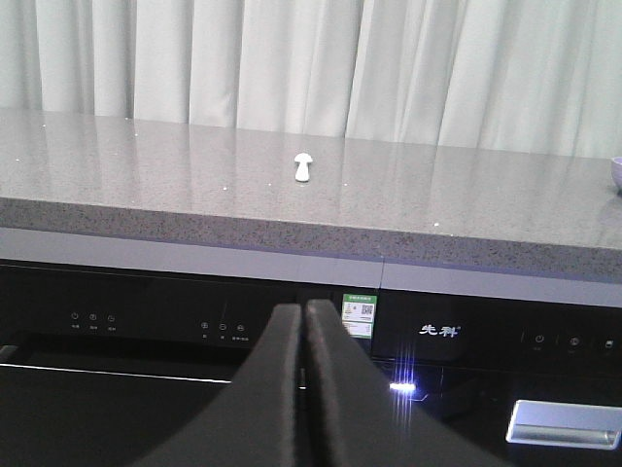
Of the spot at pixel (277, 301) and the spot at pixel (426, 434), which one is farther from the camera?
the spot at pixel (277, 301)
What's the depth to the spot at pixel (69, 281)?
approx. 64.1 centimetres
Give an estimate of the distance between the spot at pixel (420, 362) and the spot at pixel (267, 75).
approx. 78.0 centimetres
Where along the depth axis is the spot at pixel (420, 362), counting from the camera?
approx. 65.8 centimetres
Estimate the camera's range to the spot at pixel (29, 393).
approx. 68.5 centimetres
